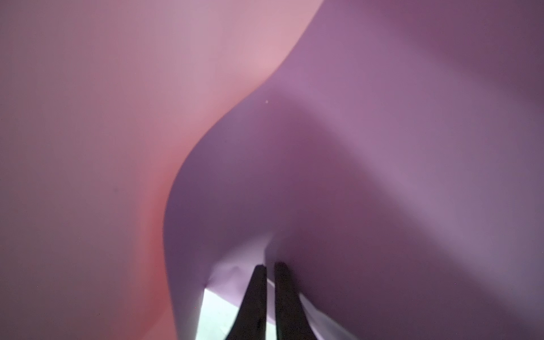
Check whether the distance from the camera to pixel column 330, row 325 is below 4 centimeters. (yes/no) no
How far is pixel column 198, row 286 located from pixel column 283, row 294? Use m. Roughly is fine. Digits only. 0.09
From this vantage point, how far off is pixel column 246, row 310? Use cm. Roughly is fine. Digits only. 7
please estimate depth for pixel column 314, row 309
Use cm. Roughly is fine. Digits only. 9
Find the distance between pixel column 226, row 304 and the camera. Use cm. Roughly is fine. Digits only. 12
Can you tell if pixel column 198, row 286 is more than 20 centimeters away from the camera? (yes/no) no
